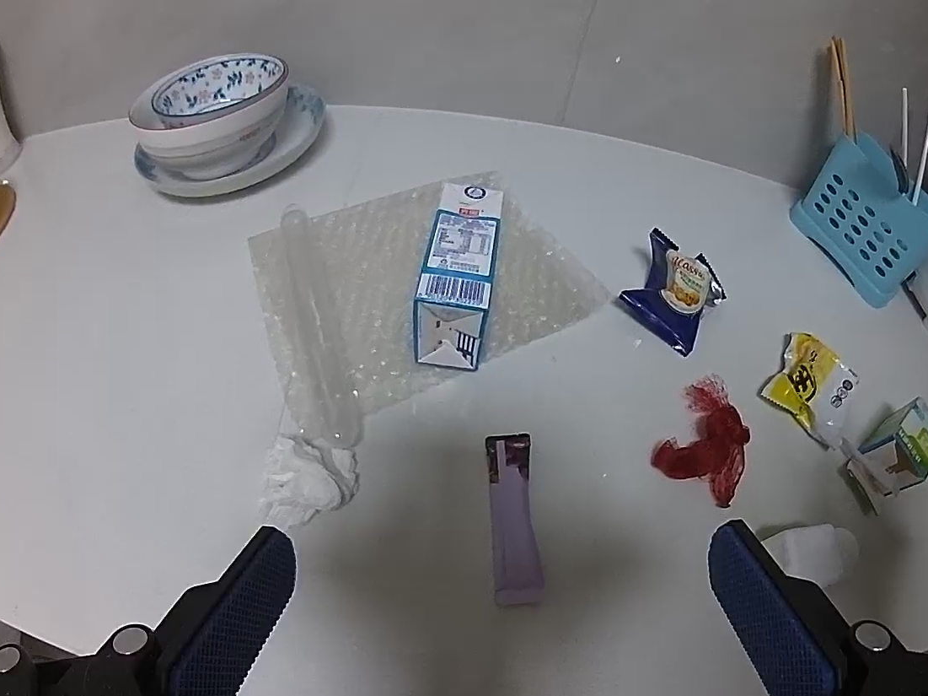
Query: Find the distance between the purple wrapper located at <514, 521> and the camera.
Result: 292 mm
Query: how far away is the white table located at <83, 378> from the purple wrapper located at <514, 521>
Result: 324 mm
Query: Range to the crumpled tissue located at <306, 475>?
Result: 287 mm
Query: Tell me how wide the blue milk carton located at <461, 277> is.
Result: 44 mm
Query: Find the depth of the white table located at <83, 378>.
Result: 290 mm
